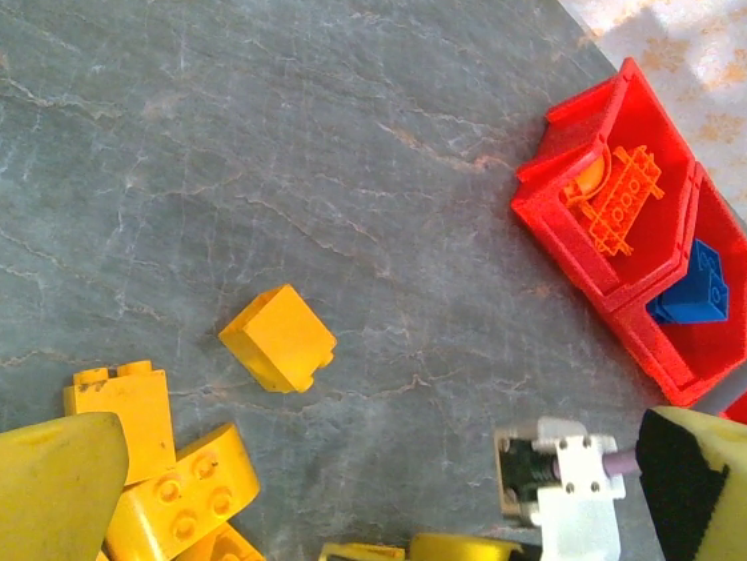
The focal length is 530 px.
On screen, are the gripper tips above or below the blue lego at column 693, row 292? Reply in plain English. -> The gripper tips appear below the blue lego at column 693, row 292 in the 2D image.
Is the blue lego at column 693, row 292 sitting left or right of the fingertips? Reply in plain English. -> Right, that's it.
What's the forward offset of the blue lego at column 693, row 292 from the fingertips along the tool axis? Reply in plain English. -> About 30.6 cm along the axis.
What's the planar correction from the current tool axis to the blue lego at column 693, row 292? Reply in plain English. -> Move 26.2 cm right and 15.4 cm down.
